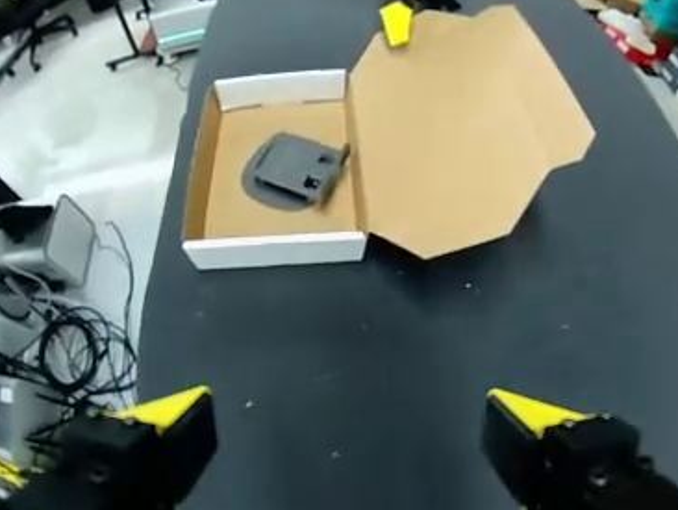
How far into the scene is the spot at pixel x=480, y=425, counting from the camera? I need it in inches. 10.3 inches
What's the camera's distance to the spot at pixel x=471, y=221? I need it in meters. 0.253 meters
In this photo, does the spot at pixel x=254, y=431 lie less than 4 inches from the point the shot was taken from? No
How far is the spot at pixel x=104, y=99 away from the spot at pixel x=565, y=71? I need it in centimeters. 196.3 centimeters
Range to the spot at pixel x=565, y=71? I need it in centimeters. 44.8 centimeters
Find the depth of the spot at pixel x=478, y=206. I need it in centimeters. 25.2 centimeters
